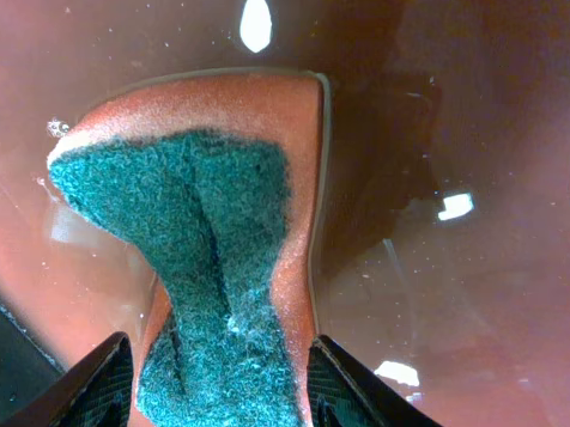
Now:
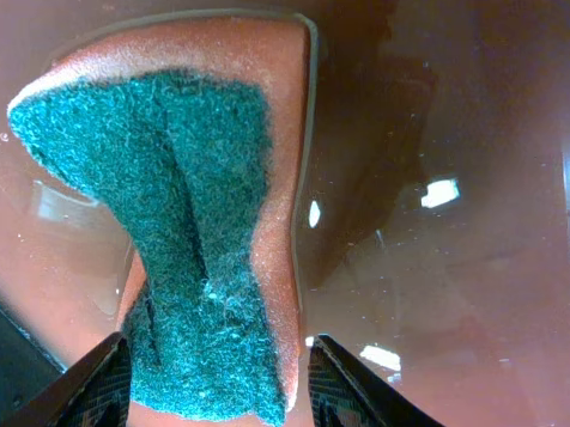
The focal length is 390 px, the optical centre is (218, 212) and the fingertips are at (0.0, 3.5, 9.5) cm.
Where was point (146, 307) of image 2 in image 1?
[171, 339]
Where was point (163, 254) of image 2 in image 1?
[191, 294]
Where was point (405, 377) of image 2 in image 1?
[425, 397]
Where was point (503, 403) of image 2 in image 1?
[524, 423]
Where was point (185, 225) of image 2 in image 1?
[210, 267]
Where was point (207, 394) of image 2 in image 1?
[230, 422]
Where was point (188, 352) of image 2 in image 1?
[212, 383]
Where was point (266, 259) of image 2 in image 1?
[285, 293]
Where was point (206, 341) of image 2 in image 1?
[229, 372]
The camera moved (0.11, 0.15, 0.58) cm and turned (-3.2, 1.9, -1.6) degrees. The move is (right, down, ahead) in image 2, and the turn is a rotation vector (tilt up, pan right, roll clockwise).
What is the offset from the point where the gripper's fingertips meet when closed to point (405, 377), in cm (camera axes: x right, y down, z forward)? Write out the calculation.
Match in image 1: (425, 397)
Lens distortion: small
Without the rotation = (425, 397) rotated by (3.2, -1.9, 1.6) degrees = (399, 373)
Disparity in x = 399 − 405 = -6 px, too small to triangulate
Estimated depth ≈ 11.9 cm
Right of the camera = (x − centre x) × depth ÷ focal length = (405 − 218) × 11.9 ÷ 390 = 5.7 cm
Down from the camera = (y − centre y) × depth ÷ focal length = (377 − 212) × 11.9 ÷ 390 = 5.0 cm
Offset = (right, down, depth) − fingertips = (5.7, 5.0, 11.9) − (0.0, 3.5, 9.5) = (5.7, 1.5, 2.4) cm
If I closed now, would that point be between the fingertips? no
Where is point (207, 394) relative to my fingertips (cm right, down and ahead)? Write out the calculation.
Match in image 1: (230, 422)
Lens distortion: small
Without the rotation = (230, 422) rotated by (3.2, -1.9, 1.6) degrees = (212, 395)
Disparity in x = 212 − 207 = 5 px, too small to triangulate
Estimated depth ≈ 9.7 cm
Right of the camera = (x − centre x) × depth ÷ focal length = (207 − 218) × 9.7 ÷ 390 = -0.3 cm
Down from the camera = (y − centre y) × depth ÷ focal length = (394 − 212) × 9.7 ÷ 390 = 4.5 cm
Offset = (right, down, depth) − fingertips = (-0.3, 4.5, 9.7) − (0.0, 3.5, 9.5) = (-0.3, 1.0, 0.2) cm
If I closed now, would that point be between the fingertips? maybe
